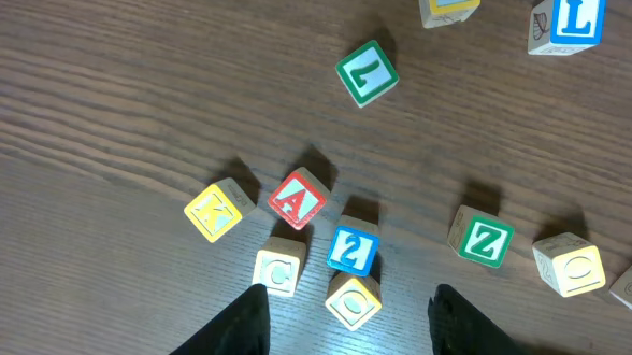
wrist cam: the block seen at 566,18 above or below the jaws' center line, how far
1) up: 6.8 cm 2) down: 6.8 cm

1

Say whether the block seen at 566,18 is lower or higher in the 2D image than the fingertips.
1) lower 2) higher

2

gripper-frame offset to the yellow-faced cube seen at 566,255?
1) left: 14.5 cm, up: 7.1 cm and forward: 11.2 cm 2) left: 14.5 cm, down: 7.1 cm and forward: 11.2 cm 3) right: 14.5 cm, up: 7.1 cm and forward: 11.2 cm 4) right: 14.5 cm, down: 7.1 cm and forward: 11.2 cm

4

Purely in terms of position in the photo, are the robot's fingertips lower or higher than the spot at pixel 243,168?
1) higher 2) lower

2

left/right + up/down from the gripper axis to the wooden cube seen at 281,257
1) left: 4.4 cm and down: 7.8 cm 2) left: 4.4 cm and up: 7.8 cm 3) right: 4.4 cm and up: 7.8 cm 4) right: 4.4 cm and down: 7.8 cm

1

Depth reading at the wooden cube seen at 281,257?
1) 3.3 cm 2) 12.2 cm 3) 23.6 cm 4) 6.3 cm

3

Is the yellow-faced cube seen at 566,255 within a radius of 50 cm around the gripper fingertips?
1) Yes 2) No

1

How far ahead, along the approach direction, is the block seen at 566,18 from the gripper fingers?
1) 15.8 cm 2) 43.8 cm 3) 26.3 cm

1

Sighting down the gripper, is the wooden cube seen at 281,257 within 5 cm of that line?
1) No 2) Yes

1

